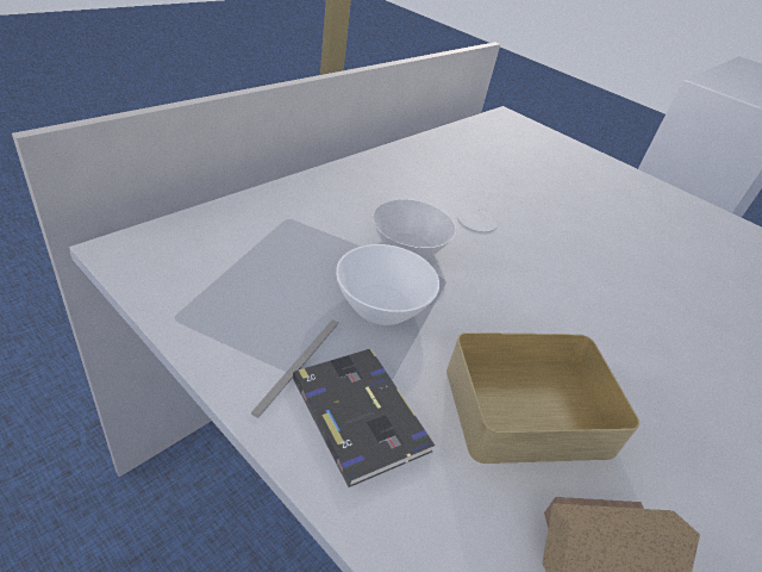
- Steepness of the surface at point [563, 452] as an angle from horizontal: 90°
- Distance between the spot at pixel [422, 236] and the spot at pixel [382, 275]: 18 cm
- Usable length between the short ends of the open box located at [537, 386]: 22 cm
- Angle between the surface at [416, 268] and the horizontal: 65°
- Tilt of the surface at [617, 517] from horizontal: 32°
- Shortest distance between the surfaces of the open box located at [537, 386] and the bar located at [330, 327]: 19 cm
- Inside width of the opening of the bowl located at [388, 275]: 17 cm
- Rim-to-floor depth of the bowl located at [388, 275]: 6 cm
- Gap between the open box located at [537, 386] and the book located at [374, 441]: 5 cm
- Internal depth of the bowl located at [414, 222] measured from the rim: 6 cm
